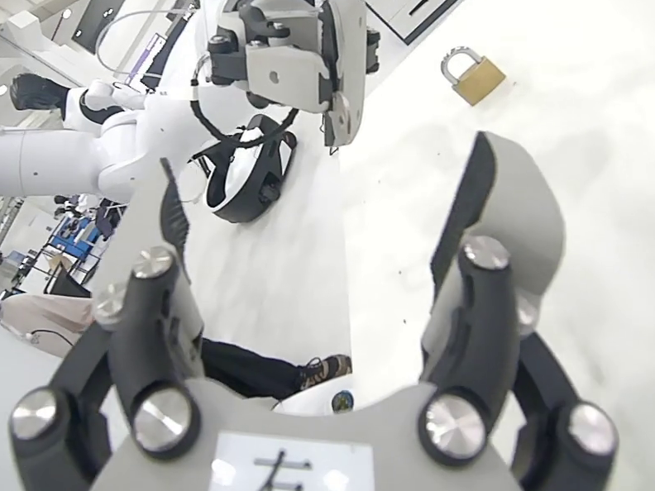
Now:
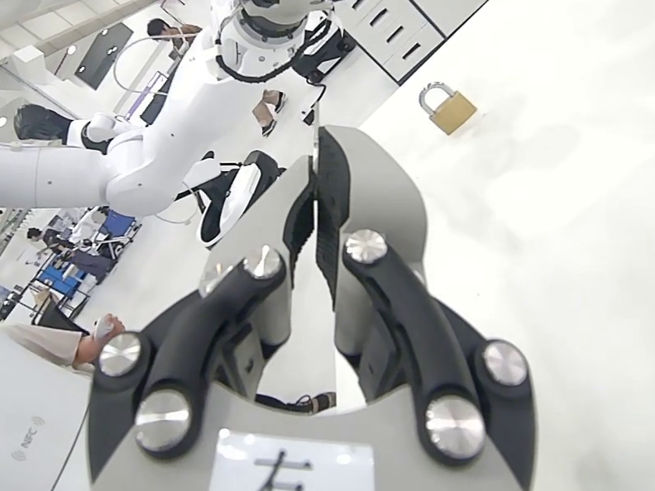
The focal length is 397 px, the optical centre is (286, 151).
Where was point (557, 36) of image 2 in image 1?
out of view
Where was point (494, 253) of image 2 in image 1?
hidden
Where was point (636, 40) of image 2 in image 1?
out of view
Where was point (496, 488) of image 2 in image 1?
on the gripper
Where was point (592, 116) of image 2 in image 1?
[645, 88]
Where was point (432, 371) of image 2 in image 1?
on the gripper
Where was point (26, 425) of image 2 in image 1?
hidden
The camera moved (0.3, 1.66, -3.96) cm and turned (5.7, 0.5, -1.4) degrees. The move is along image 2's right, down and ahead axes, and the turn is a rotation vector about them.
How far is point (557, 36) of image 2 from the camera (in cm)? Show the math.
Same point in image 1: out of view, so can't triangulate
Estimated depth ≈ 39.6 cm
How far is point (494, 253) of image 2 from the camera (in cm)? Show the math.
Same point in image 1: hidden, so can't triangulate
Estimated depth ≈ 30.9 cm
